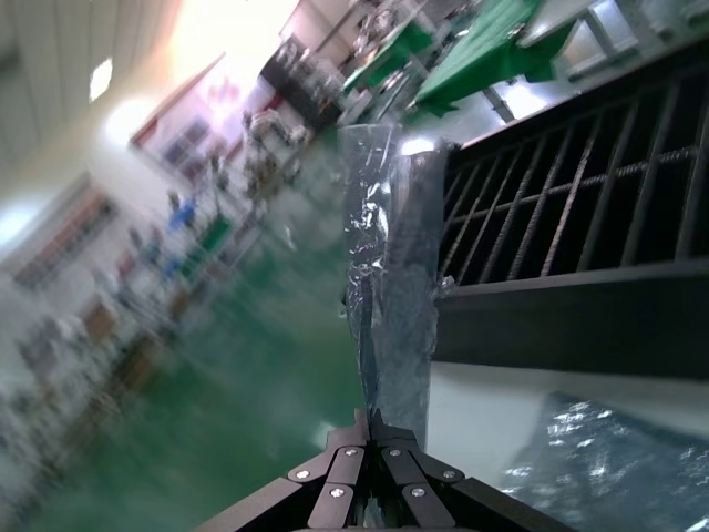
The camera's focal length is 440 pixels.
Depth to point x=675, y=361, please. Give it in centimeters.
Depth: 38.1 cm.

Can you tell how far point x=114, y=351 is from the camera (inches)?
The camera is 240.7 in from point x=114, y=351.

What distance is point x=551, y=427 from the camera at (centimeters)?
It's 43.4 cm away.

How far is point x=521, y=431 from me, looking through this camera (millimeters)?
477 mm, roughly.

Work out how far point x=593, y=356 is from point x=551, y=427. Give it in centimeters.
Somewhere around 8.3 cm.

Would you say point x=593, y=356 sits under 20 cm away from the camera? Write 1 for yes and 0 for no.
0

